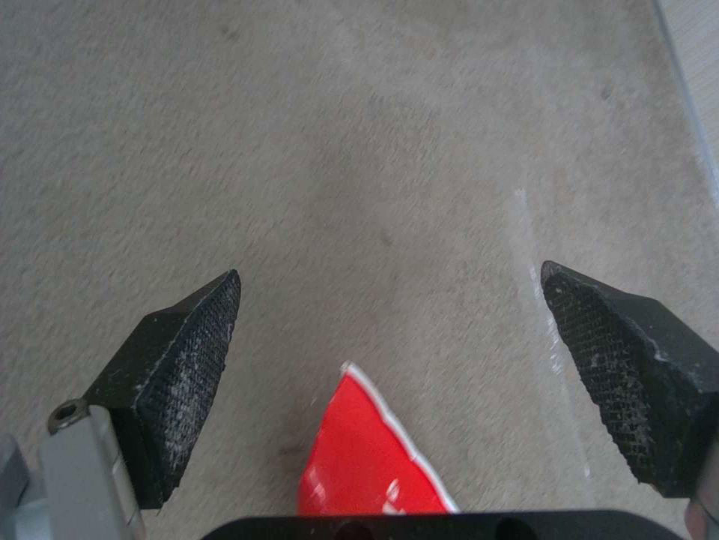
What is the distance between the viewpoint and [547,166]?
1.341 feet

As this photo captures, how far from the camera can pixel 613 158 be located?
0.485 m

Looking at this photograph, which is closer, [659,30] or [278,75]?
[278,75]

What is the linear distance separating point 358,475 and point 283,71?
216mm

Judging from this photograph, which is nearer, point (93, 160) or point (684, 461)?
point (684, 461)

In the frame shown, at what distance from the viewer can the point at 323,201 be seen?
0.271 m

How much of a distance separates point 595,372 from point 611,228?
44.2 centimetres

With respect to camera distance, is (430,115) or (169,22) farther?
(430,115)

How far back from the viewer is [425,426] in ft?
0.903

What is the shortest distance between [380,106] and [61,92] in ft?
0.702

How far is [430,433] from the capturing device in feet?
0.907

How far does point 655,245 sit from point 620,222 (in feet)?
0.234

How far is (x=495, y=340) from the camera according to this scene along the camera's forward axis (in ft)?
1.066

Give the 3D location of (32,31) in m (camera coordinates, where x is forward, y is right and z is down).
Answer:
(0.209, -0.190, -0.104)

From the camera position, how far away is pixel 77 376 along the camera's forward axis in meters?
0.194

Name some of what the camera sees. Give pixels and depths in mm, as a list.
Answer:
- red-and-white wrapper [367, 457]: 221 mm

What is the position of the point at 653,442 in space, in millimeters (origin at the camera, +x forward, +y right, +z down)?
(81, 65, 29)

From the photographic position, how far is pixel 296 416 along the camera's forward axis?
23.9cm
